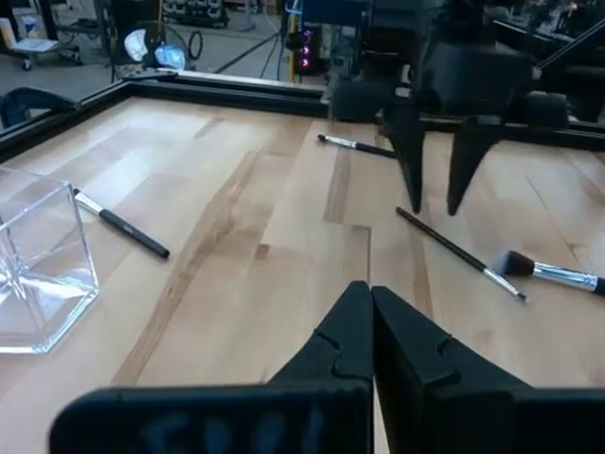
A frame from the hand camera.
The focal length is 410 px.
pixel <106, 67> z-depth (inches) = 146
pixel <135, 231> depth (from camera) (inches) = 13
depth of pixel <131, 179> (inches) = 16
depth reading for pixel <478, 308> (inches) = 11
